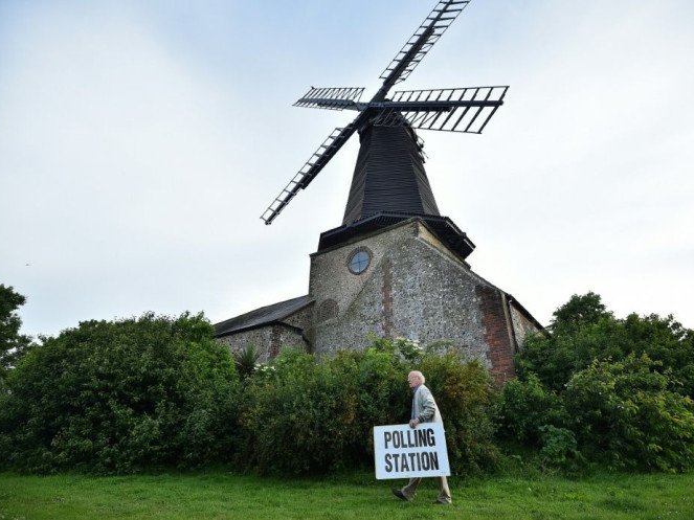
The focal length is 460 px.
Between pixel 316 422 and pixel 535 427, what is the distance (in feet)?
15.1

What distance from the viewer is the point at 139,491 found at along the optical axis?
26.8 feet

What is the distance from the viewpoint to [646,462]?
827 cm

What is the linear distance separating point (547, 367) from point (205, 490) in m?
8.93

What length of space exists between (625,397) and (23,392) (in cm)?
1404

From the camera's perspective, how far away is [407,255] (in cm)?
1646

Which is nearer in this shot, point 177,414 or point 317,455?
point 317,455

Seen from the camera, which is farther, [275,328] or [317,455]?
[275,328]

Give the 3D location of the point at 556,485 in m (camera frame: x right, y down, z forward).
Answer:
(3.40, 3.67, 7.40)

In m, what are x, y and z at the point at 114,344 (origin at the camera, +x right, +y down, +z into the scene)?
(-5.94, 2.17, 11.99)

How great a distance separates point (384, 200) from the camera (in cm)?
2013

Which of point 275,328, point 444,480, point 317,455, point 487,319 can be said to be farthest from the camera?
point 275,328

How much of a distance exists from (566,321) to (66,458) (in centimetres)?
1945

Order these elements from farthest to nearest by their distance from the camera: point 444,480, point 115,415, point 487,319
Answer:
point 487,319 → point 115,415 → point 444,480

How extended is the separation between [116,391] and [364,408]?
619cm

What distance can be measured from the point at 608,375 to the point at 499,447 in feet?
8.79

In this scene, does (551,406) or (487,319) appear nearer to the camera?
(551,406)

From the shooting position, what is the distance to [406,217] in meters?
18.9

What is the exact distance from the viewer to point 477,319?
13766 mm

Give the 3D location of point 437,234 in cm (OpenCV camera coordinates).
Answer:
(378, -105, 1921)

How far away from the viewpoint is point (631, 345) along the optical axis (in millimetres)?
11851

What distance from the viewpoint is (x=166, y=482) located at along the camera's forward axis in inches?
353

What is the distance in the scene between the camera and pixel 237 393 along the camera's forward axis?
11223mm
